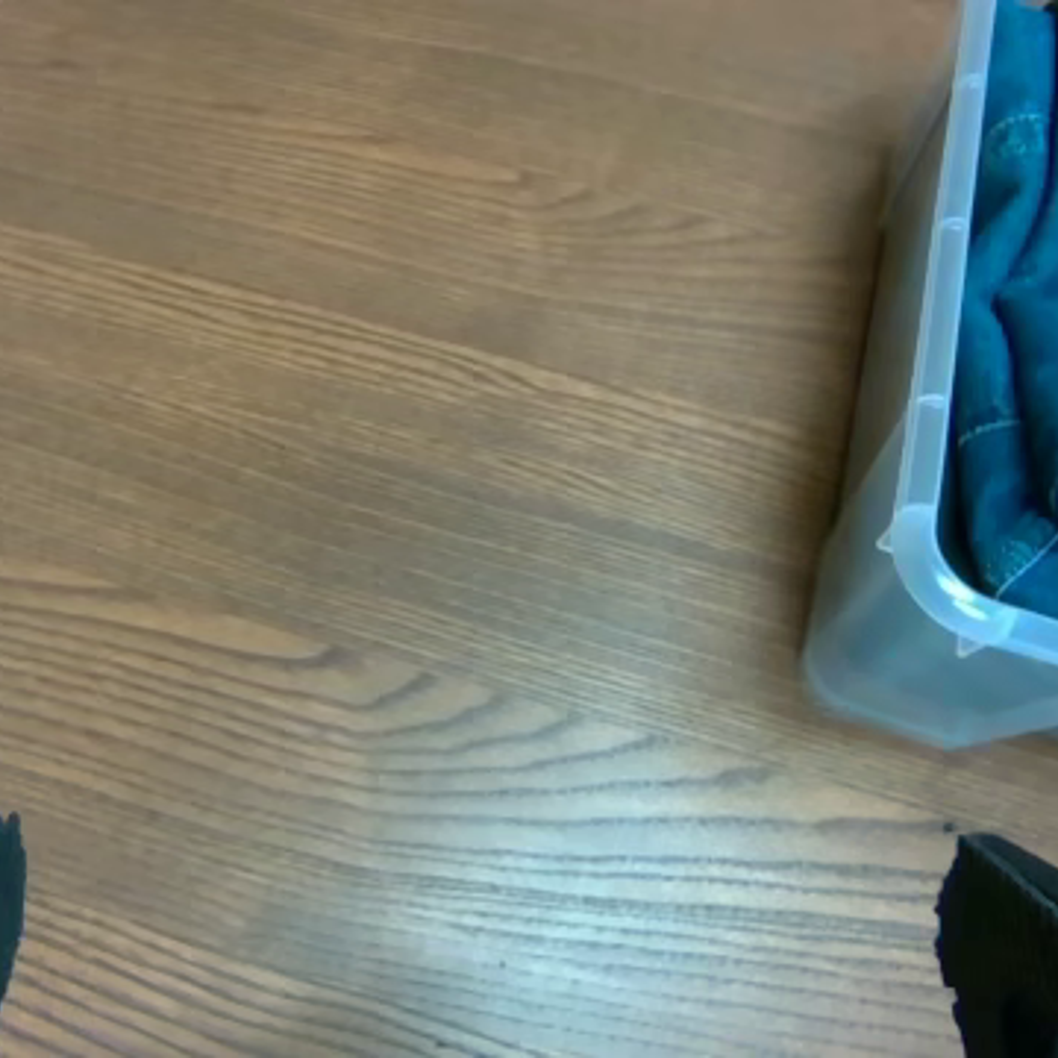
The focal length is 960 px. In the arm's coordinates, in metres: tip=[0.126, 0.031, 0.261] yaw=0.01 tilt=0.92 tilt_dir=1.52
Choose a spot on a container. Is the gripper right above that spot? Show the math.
Container: at (997, 677)
Spot straight below the gripper: (405, 965)
Offset right in the picture ≈ 0.182 m
Offset up in the picture ≈ 0.082 m
Picture right, in the arm's axes = (cos(yaw), sin(yaw)) = (cos(0.01), sin(0.01)) = (1.000, 0.010)
Picture up, in the arm's axes = (-sin(yaw), cos(yaw)) = (-0.010, 1.000)
Move = offset right · picture right + offset up · picture up = 0.182 · (1.000, 0.010) + 0.082 · (-0.010, 1.000) = (0.181, 0.084) m
Target = tip + move = (0.126, 0.031) + (0.181, 0.084) = (0.307, 0.115) m
Distance to move = √(0.181² + 0.084²) = 0.200 m
Lined up (within 0.02 m)? 0.200 ≥ 0.02, so no
